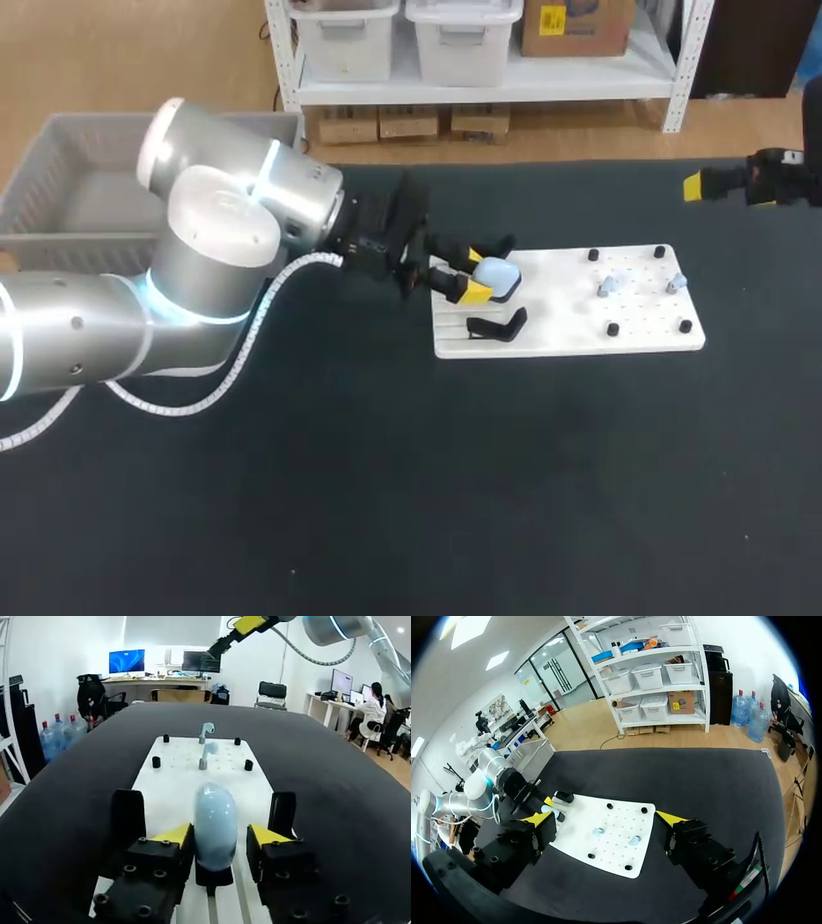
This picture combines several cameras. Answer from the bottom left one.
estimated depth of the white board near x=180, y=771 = 23 centimetres
